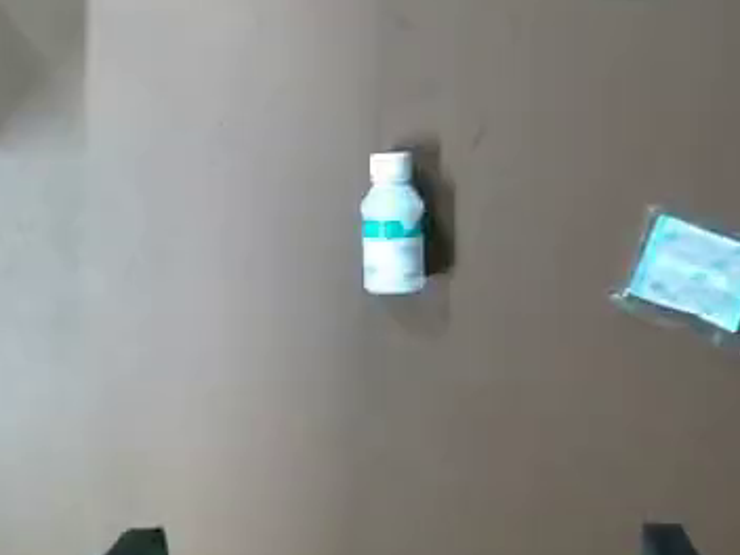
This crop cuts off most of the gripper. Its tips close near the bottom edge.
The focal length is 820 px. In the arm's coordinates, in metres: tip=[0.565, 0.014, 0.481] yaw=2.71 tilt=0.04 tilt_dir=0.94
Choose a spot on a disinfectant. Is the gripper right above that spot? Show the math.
Disinfectant: pixel (392, 209)
Where the gripper would land: (452, 224)
Gap right in the image: about -0.042 m
Gap up in the image: about 0.017 m
Image right, in the arm's axes = (cos(yaw), sin(yaw)) = (cos(2.71), sin(2.71)) = (-0.908, 0.418)
Image up, in the arm's axes = (-sin(yaw), cos(yaw)) = (-0.418, -0.908)
Move = gap right * image right + gap up * image up = -0.042 * (-0.908, 0.418) + 0.017 * (-0.418, -0.908) = (0.031, -0.033) m
New position = tip + move = (0.565, 0.014) + (0.031, -0.033) = (0.596, -0.019) m
Distance to move = sqrt(0.031^2 + (-0.033)^2) = 0.045 m
Lined up (within 0.02 m)? 0.045 >= 0.02, so no
